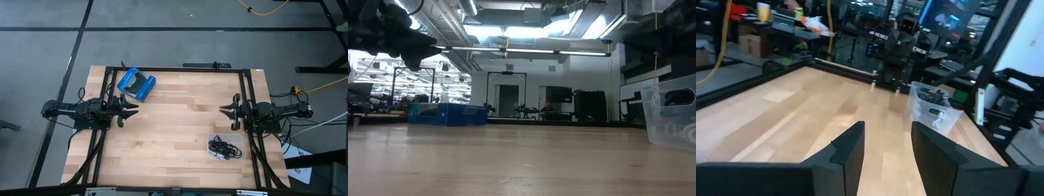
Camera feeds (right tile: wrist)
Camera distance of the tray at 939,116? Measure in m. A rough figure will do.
0.52 m
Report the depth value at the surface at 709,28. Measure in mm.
2372 mm
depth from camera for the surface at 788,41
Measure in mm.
2116 mm
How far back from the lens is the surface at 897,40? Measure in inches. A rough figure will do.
22 in
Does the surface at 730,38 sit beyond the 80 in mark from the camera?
yes
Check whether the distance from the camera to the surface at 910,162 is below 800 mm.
yes
